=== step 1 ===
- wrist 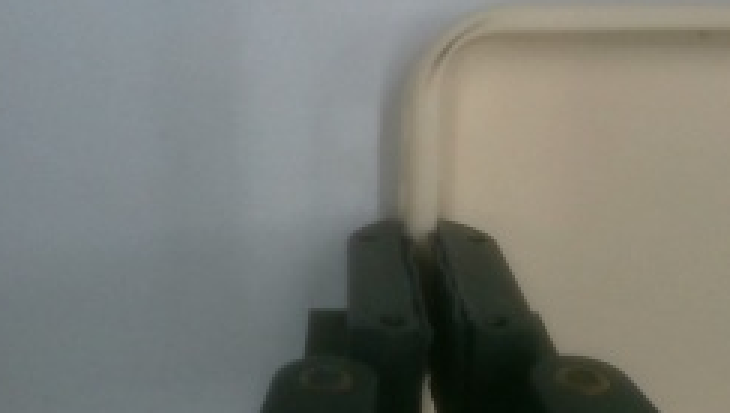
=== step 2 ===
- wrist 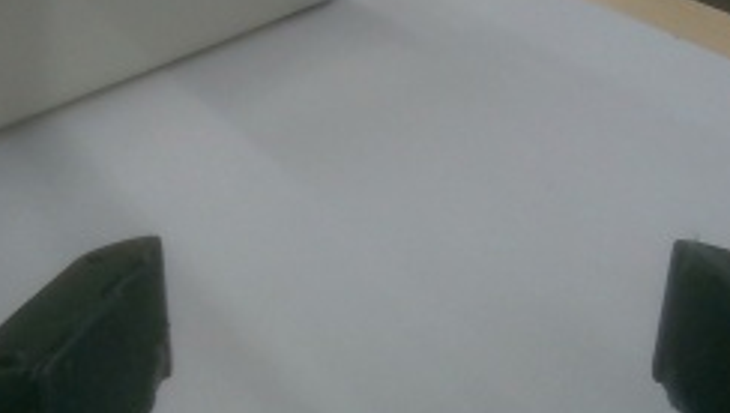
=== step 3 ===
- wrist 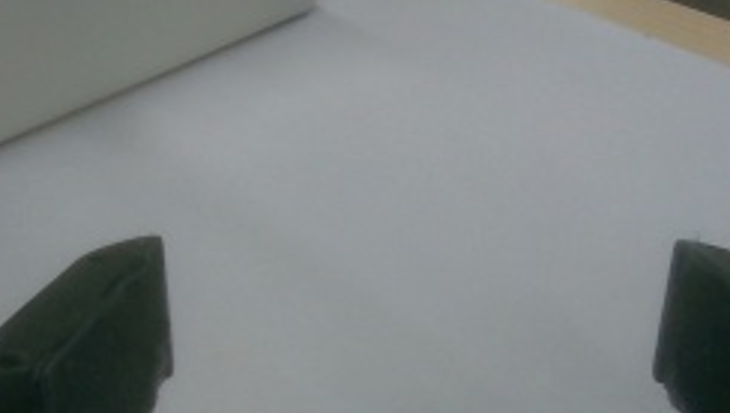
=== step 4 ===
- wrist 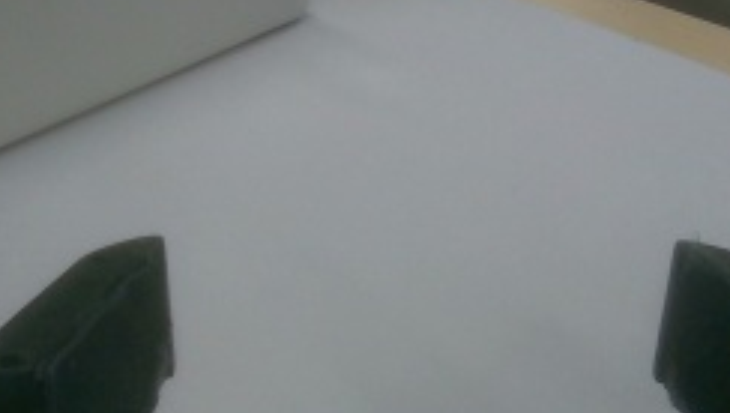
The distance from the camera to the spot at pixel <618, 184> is 0.308m.
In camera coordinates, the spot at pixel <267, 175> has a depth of 0.322m.
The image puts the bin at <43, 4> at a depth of 0.319m.
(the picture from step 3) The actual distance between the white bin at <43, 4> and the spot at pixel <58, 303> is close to 0.292m.
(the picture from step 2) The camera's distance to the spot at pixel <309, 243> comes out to 0.277m.
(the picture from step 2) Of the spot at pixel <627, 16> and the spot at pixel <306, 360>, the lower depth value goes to the spot at pixel <306, 360>.
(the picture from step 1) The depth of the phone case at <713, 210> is 0.116m.
